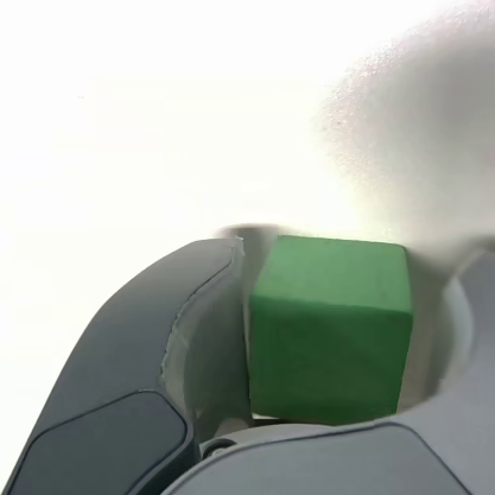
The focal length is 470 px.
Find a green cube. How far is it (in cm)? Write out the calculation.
Location: (331, 325)
Opposite edges: (245, 330), (413, 316)
Apparent span = sqrt((413 - 245)^2 + (330 - 316)^2) = 169 px
Real span: about 4.1 cm
Depth = focal length * real span / apparent span = 470 * 4.1 / 169 = 11.4 cm
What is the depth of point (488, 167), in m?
0.125
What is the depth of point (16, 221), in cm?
17.2
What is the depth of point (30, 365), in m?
0.207
